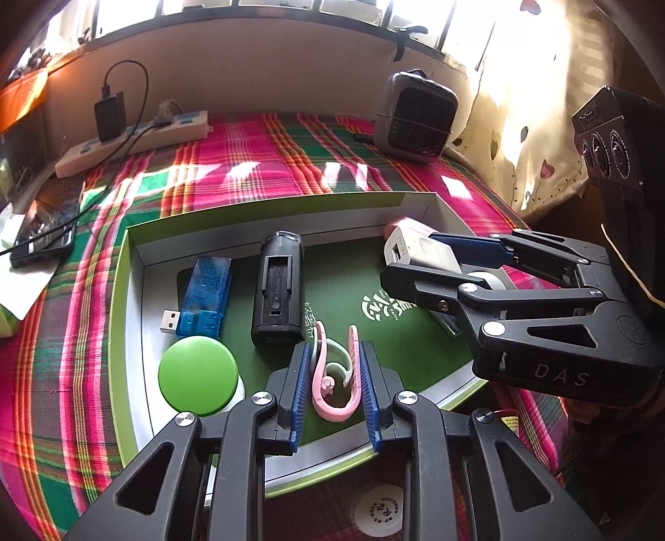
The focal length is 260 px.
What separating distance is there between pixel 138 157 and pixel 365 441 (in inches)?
14.91

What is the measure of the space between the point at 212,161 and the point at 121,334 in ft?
0.725

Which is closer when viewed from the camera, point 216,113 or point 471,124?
point 216,113

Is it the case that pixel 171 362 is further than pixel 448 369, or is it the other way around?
pixel 448 369

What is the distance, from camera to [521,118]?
36.0 cm

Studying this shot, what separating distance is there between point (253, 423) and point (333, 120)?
497 millimetres

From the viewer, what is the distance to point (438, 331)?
160 millimetres

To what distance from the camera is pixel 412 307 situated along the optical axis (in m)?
0.167

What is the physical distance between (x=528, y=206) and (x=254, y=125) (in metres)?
0.602

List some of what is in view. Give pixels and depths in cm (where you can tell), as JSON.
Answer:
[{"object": "white round lid", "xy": [376, 510]}, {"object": "black holder", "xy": [278, 287], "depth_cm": 13.0}, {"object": "shallow green-lined box", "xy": [133, 250], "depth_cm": 12.3}, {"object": "green round cap", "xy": [197, 377], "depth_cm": 8.3}, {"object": "phone", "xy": [61, 203]}, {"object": "blue USB stick", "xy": [205, 296], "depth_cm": 12.3}]

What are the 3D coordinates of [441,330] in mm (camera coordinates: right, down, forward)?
(74, 32, 160)

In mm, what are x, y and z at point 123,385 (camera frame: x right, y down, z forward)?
(-89, 44, 76)

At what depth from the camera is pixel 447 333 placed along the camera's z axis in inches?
6.28

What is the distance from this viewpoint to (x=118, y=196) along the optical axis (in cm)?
18.1

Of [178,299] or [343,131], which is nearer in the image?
[178,299]

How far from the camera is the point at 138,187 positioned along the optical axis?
19.4 cm

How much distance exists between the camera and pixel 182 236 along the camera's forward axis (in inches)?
5.54

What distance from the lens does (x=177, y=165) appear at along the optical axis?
0.739 feet
